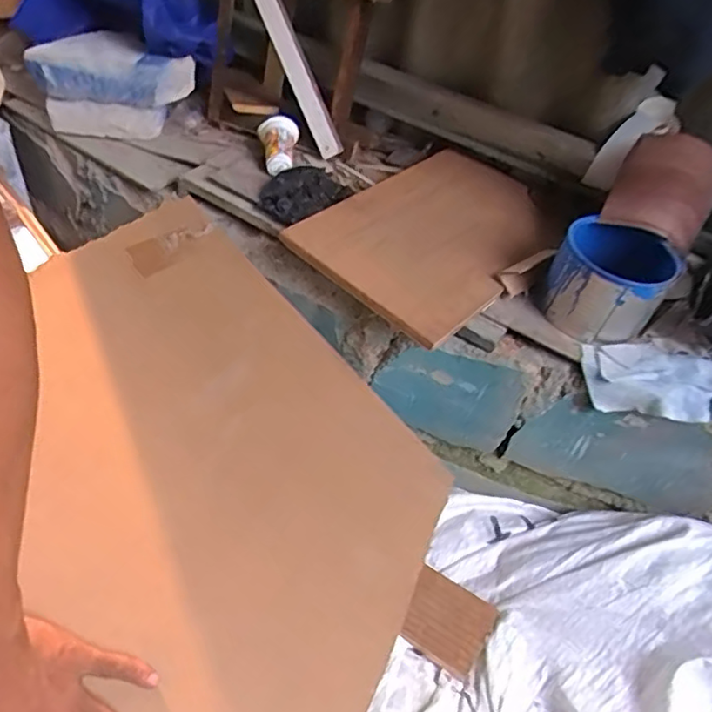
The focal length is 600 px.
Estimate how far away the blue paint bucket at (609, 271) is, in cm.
86.5
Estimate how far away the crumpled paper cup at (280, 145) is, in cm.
107.0
